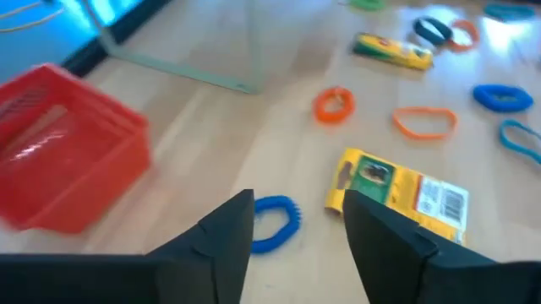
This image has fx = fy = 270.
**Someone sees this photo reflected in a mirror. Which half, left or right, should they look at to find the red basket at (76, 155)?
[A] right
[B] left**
A

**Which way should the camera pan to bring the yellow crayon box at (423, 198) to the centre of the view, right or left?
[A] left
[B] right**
B

